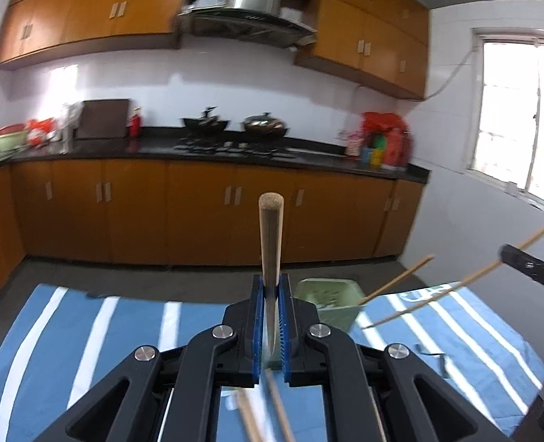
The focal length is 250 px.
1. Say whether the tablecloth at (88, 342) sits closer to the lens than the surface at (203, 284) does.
Yes
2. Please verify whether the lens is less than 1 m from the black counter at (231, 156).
No
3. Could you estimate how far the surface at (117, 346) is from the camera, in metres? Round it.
The camera is 0.32 m from the surface at (117, 346).
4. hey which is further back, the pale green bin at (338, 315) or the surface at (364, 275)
That's the surface at (364, 275).
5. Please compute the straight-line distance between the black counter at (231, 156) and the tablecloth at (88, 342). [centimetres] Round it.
About 117 cm apart.
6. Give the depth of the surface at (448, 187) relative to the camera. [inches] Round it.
Its depth is about 62 in.
